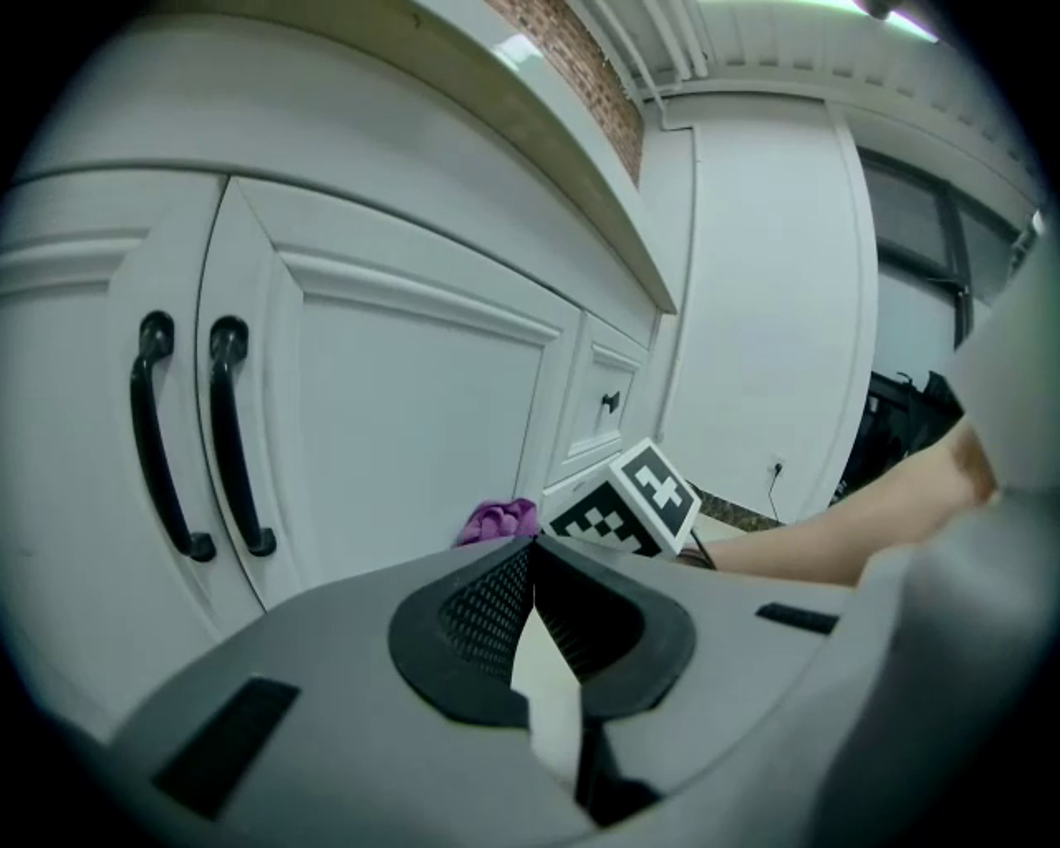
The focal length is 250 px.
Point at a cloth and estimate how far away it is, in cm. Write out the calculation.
Pixel: (497, 522)
Opposite edges: (466, 524), (537, 514)
Size in pixels = √((537 - 466)² + (524 - 514)²) = 72 px
Actual size ≈ 7.0 cm
Distance = focal length · actual size / size in pixels = 250 · 7.0 / 72 = 24.3 cm
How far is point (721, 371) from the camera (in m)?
1.09
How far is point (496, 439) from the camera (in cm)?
22.1
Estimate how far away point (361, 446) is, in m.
0.13
